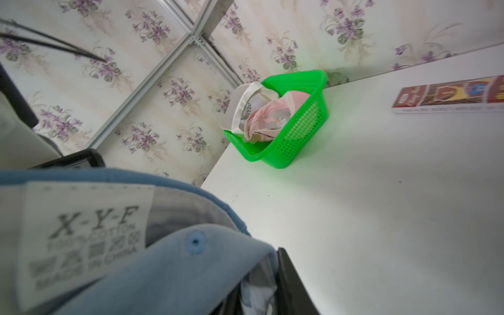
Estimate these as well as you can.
> Is the gripper to the left of the flat reddish-brown printed box located at (447, 95) in the image?
[A] No [B] Yes
B
> Suppose you drive the end effector forward by 11 centimetres. Would you still come up short of the flat reddish-brown printed box located at (447, 95)?
[A] Yes [B] No
A
> Q: lateral offset of the green perforated plastic basket located at (305, 130) from the end effector's fingertips.
[A] 12.0 centimetres left [B] 12.0 centimetres right
B
> Please estimate how far the green perforated plastic basket located at (305, 130) lies ahead of the gripper tips along its pointing axis.
[A] 34.5 centimetres [B] 16.0 centimetres [C] 10.9 centimetres [D] 23.5 centimetres
A
